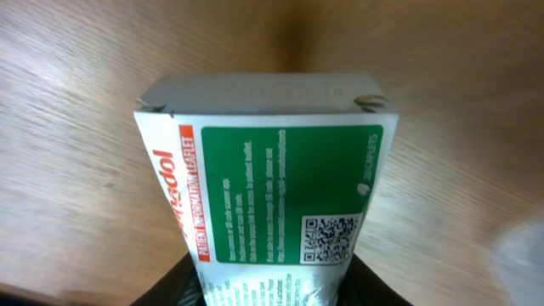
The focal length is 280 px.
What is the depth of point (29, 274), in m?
0.20
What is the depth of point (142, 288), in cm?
19.3
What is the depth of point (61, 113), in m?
0.12
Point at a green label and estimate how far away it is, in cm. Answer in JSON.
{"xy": [291, 174], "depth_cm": 5.6}
